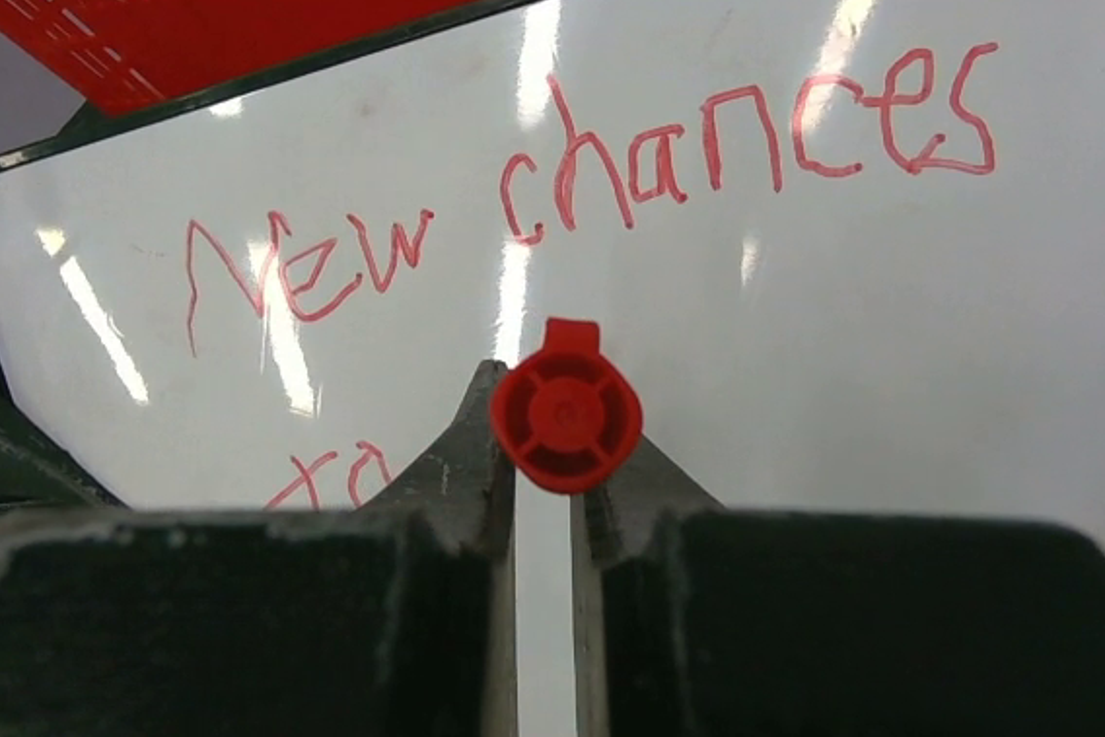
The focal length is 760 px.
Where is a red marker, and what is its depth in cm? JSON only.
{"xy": [567, 417], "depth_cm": 7.8}
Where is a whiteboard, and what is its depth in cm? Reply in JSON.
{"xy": [874, 282], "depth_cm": 20.6}
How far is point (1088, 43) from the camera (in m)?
0.19
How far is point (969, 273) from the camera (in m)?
0.20
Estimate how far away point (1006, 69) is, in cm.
19.6
